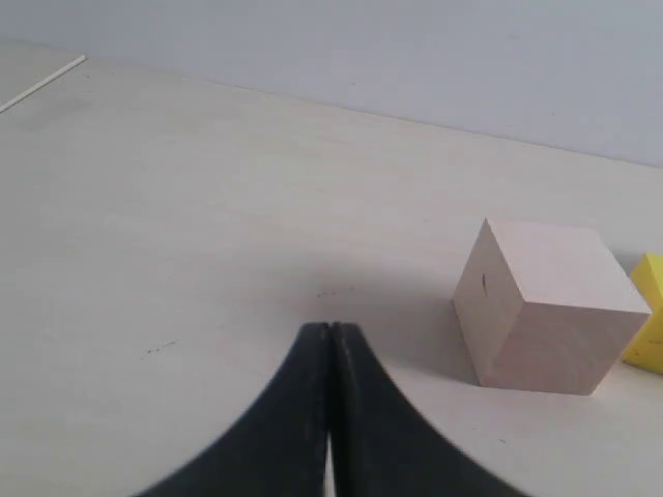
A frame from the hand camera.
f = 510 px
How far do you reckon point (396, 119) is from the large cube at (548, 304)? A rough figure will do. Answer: 42 cm.
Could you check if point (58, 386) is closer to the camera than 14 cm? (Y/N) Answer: N.
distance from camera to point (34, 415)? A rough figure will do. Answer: 27 cm.
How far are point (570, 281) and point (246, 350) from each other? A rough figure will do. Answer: 20 cm.
